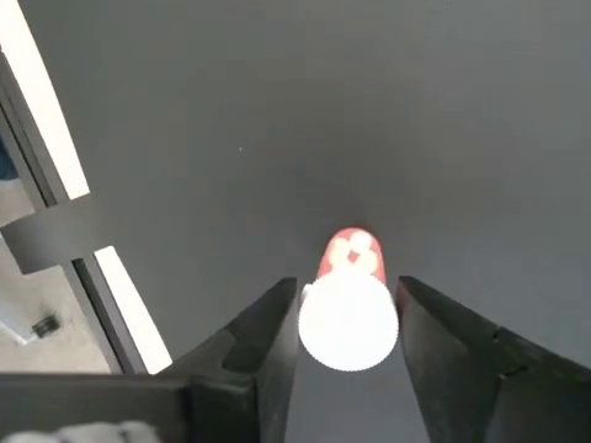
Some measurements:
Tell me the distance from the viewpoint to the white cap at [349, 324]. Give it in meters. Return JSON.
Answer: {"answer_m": 0.098}
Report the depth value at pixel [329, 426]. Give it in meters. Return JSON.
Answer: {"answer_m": 0.181}
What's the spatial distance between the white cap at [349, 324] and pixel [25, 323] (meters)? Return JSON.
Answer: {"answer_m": 1.444}
